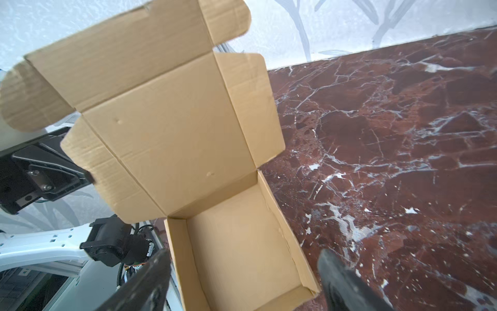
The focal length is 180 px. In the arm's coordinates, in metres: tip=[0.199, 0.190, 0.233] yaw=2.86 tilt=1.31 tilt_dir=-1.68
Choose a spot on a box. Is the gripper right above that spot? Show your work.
Box: at (173, 136)
Going straight down, the gripper lands at: (332, 307)
Error right in the image: about -0.068 m
Error up in the image: about 0.118 m
Image right, in the arm's axes = (cos(yaw), sin(yaw)) = (cos(2.86), sin(2.86)) = (-0.961, 0.278)
Image up, in the arm's axes = (-sin(yaw), cos(yaw)) = (-0.278, -0.961)
Move = error right * image right + error up * image up = -0.068 * (-0.961, 0.278) + 0.118 * (-0.278, -0.961) = (0.033, -0.132) m
Goal = tip + move = (0.199, 0.190) + (0.033, -0.132) = (0.232, 0.058) m
Length of the move = sqrt(0.033^2 + (-0.132)^2) = 0.136 m
Lined up (within 0.02 m)? 0.136 >= 0.02, so no
